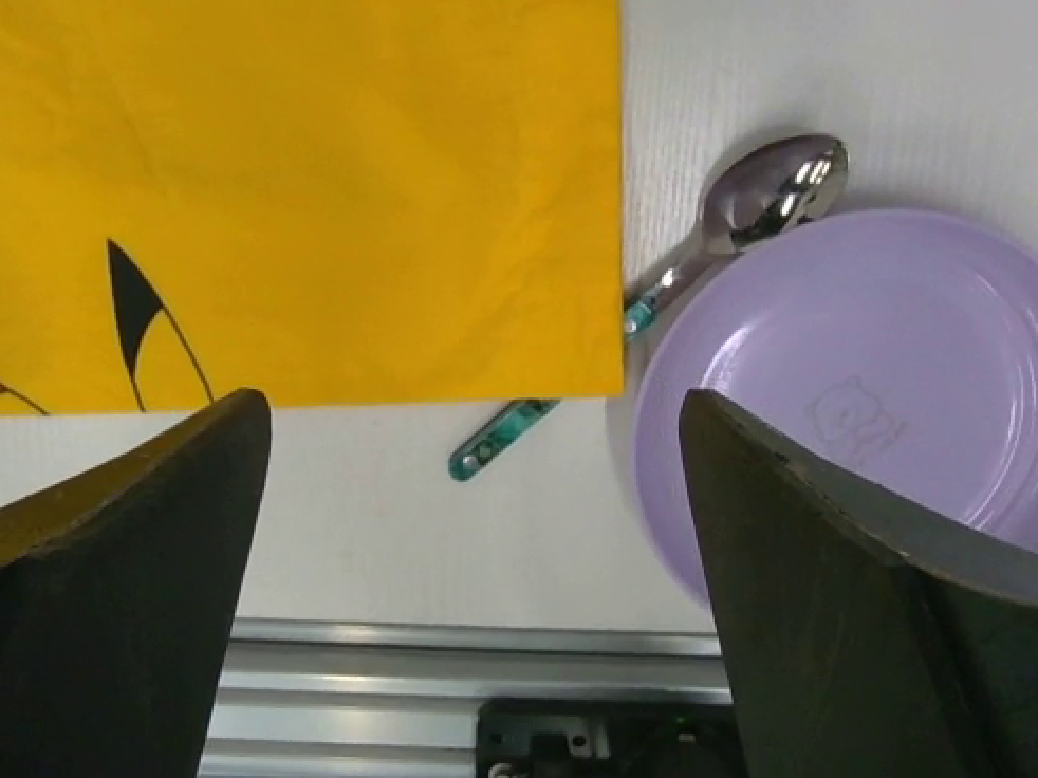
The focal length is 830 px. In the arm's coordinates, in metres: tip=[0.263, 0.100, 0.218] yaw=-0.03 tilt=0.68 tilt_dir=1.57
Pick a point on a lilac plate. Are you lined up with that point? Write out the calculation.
Lilac plate: pixel (903, 341)
Where the gripper would land, going straight down: (487, 243)
Error right in the image ≈ 0.180 m
Error up in the image ≈ -0.041 m
Image right, in the arm's axes = (cos(yaw), sin(yaw)) = (cos(-0.03), sin(-0.03)) = (1.000, -0.030)
Image up, in the arm's axes = (-sin(yaw), cos(yaw)) = (0.030, 1.000)
Move = error right · image right + error up · image up = 0.180 · (1.000, -0.030) + (-0.041) · (0.030, 1.000) = (0.179, -0.046) m
New position = tip + move = (0.263, 0.100) + (0.179, -0.046) = (0.442, 0.054) m
Distance to move = √(0.179² + (-0.046)²) = 0.185 m
Lined up (within 0.02 m)? 0.185 ≥ 0.02, so no
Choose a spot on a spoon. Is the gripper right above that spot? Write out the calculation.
Spoon: pixel (781, 184)
Where the gripper would land, going straight down: (487, 243)
Error right in the image ≈ 0.113 m
Error up in the image ≈ 0.027 m
Image right, in the arm's axes = (cos(yaw), sin(yaw)) = (cos(-0.03), sin(-0.03)) = (1.000, -0.030)
Image up, in the arm's axes = (-sin(yaw), cos(yaw)) = (0.030, 1.000)
Move = error right · image right + error up · image up = 0.113 · (1.000, -0.030) + 0.027 · (0.030, 1.000) = (0.114, 0.024) m
New position = tip + move = (0.263, 0.100) + (0.114, 0.024) = (0.377, 0.124) m
Distance to move = √(0.114² + 0.024²) = 0.116 m
Lined up (within 0.02 m)? 0.116 ≥ 0.02, so no
